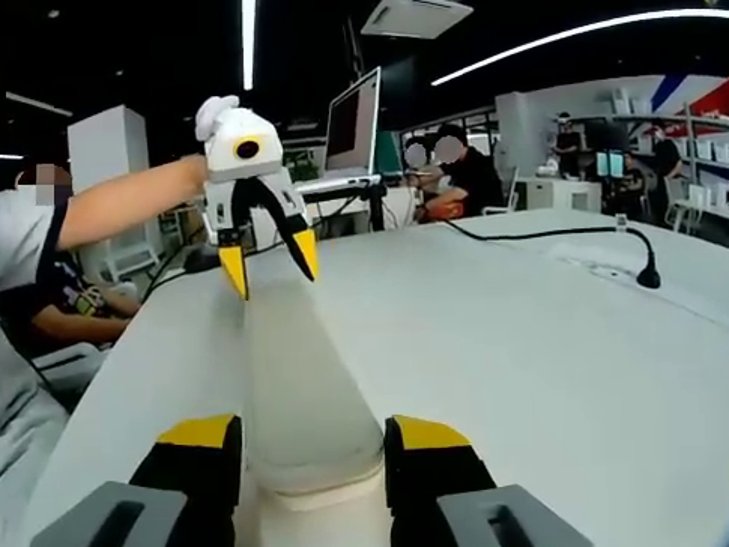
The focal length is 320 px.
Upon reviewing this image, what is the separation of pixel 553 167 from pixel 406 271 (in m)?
4.292

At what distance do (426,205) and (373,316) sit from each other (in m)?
2.025

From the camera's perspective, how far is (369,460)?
11.0 centimetres

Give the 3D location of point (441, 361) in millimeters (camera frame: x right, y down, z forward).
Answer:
(56, 62, 217)

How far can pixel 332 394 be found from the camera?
0.441ft

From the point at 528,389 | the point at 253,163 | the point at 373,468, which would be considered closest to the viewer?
the point at 373,468

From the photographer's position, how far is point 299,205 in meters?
0.319

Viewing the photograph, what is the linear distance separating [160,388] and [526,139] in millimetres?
5915

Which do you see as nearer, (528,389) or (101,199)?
(528,389)

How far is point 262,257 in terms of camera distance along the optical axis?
563 millimetres

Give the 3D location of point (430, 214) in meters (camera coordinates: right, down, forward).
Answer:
(0.470, -0.412, 2.176)

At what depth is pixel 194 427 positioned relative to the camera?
84mm

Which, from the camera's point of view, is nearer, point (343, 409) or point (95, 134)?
point (343, 409)

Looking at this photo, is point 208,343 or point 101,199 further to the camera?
point 101,199

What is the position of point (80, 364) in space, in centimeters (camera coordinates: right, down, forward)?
(-43.8, 14.7, 33.4)

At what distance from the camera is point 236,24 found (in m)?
2.462

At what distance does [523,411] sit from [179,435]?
0.172 metres

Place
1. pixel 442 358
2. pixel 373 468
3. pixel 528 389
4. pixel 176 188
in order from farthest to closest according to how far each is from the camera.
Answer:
pixel 176 188, pixel 442 358, pixel 528 389, pixel 373 468

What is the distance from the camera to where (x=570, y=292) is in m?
0.302

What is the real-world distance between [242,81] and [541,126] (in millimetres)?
4861

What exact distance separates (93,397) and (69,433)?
0.154 ft

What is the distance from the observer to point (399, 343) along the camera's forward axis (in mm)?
247

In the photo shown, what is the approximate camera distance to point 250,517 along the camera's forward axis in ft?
0.331
